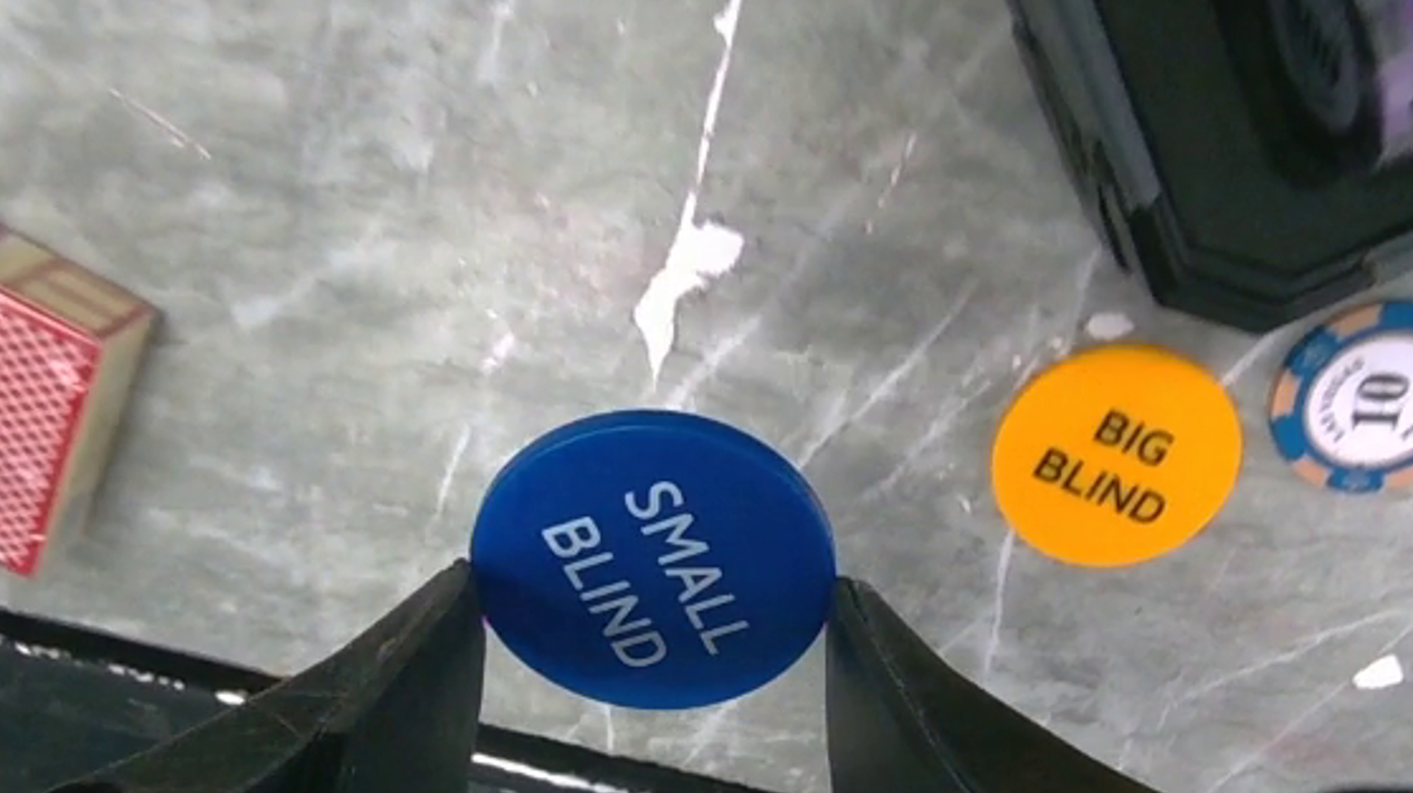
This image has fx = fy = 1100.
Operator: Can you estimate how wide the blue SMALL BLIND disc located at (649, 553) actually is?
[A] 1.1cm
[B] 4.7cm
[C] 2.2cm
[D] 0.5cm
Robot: B
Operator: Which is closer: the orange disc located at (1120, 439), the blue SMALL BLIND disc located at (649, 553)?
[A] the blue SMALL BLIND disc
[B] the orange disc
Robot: A
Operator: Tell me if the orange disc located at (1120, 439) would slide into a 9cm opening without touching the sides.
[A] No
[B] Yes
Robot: B
